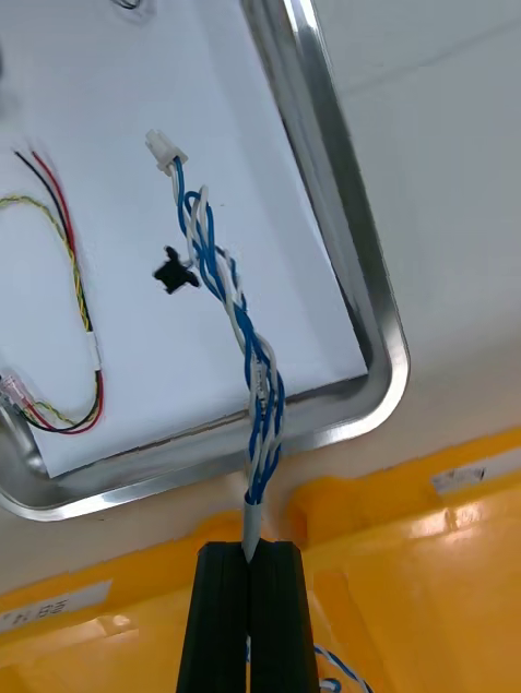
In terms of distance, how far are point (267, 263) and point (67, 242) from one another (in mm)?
112

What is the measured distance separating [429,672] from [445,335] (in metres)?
0.27

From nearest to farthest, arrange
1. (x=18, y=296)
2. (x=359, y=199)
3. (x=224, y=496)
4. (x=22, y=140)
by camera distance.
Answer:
(x=359, y=199) → (x=22, y=140) → (x=18, y=296) → (x=224, y=496)

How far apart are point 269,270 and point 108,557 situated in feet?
0.77

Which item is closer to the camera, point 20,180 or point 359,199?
point 359,199

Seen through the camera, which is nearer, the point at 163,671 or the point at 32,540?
the point at 32,540

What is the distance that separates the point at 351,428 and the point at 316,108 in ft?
0.52

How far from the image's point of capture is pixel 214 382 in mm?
259

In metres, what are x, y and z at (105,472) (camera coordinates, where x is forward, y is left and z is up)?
(0.266, 0.097, -0.078)

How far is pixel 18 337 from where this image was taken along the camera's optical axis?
0.25m

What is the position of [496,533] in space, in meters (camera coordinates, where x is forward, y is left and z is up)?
(0.290, -0.158, -0.125)

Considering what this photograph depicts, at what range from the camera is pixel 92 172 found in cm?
22.6

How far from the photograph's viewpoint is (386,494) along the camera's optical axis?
0.812ft

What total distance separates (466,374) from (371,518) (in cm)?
10.4

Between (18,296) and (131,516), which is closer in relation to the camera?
(18,296)

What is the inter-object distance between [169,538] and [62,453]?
0.311 feet

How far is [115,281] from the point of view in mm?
243

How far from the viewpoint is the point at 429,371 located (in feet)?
0.85

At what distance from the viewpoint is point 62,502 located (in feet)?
0.84

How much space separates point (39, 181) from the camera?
0.746 feet

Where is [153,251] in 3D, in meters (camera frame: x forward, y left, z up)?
(0.237, 0.059, 0.053)

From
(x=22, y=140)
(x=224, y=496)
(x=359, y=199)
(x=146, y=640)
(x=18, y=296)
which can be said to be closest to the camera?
(x=359, y=199)

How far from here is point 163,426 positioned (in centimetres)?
26.9
